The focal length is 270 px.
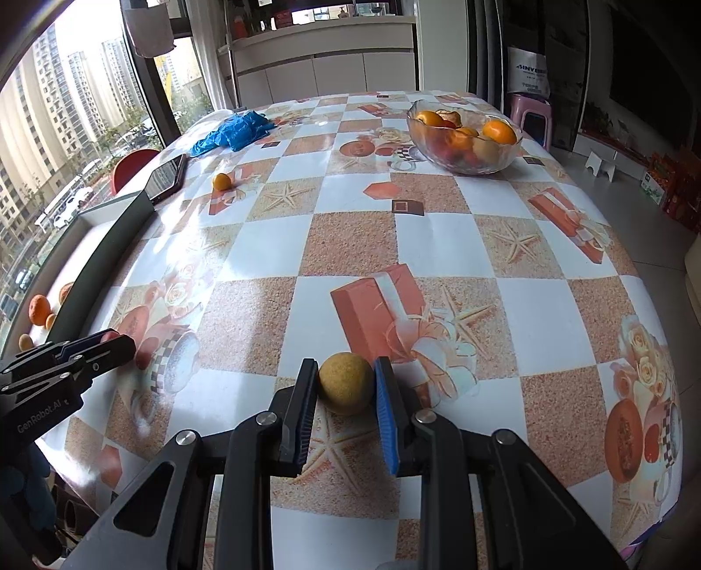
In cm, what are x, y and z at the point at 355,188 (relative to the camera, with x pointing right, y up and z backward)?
(1.1, 10.0, -22.6)

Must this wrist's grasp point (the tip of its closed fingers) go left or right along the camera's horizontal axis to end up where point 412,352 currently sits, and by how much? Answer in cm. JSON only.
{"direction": "right", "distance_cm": 3.4}

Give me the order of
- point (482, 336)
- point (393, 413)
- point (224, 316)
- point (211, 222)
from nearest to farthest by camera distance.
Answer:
point (393, 413)
point (482, 336)
point (224, 316)
point (211, 222)

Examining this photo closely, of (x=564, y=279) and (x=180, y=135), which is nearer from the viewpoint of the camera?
(x=564, y=279)

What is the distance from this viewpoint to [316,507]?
0.092m

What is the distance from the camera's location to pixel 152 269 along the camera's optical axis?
0.661 ft

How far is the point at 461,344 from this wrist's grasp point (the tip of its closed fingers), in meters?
0.063

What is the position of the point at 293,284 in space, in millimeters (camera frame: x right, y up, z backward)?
(-32, 10, -167)

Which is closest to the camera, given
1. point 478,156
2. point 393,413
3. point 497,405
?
point 393,413

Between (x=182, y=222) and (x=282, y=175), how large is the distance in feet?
0.386

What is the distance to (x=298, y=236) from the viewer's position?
19.4 centimetres

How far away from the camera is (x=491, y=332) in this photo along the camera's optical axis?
0.434ft

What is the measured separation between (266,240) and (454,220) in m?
0.145

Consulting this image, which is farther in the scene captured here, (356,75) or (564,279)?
(356,75)

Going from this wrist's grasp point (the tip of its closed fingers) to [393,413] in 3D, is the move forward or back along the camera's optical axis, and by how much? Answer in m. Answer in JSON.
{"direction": "back", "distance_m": 0.047}

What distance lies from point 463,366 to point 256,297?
0.419 feet

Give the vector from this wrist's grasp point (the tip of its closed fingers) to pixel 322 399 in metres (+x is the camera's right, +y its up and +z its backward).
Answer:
(-0.010, -0.007, 0.018)

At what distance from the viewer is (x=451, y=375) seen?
12.2cm

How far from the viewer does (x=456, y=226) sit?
0.184 m

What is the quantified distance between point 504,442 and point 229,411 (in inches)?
4.91

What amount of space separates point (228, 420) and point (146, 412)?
65 mm

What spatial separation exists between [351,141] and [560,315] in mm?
295

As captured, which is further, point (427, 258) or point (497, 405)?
point (427, 258)

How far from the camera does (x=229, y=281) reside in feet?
0.582

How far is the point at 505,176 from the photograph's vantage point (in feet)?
0.735

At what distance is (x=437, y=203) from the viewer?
0.203 m

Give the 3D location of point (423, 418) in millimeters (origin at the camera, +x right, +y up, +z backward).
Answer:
(26, -38, -78)
